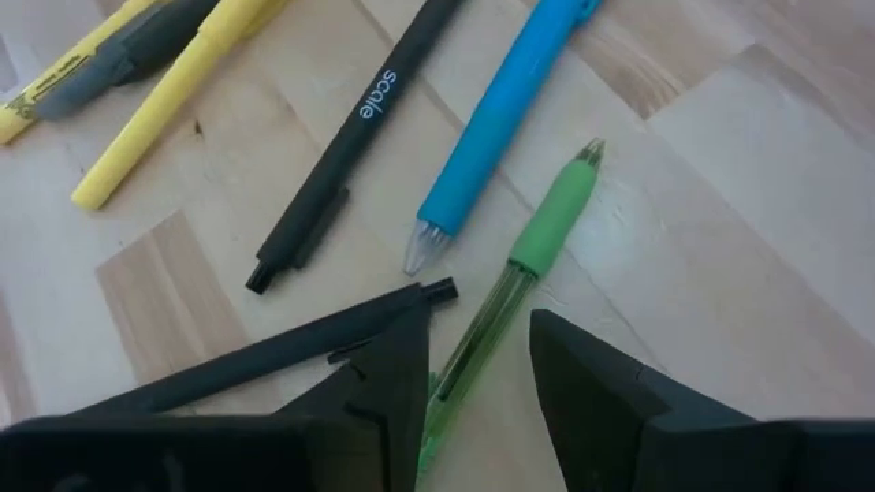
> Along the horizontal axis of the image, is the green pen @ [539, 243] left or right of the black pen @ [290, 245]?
Right.
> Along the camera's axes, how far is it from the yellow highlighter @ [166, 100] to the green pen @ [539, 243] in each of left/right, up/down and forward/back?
Right 13 centimetres, down 5 centimetres and back 3 centimetres.
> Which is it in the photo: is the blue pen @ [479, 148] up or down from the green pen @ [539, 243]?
Up.
